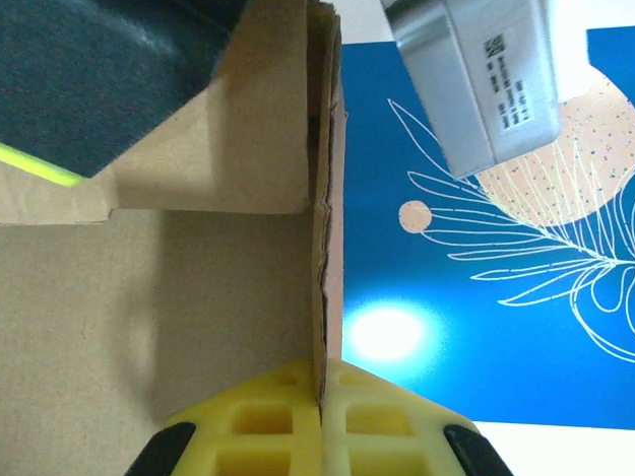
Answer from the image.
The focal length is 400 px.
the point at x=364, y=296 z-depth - 45.2 centimetres
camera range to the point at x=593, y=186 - 41.9 centimetres
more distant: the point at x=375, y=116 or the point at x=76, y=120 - the point at x=375, y=116
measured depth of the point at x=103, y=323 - 13.1 centimetres
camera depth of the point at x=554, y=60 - 7.9 centimetres
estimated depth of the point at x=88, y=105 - 6.0 centimetres
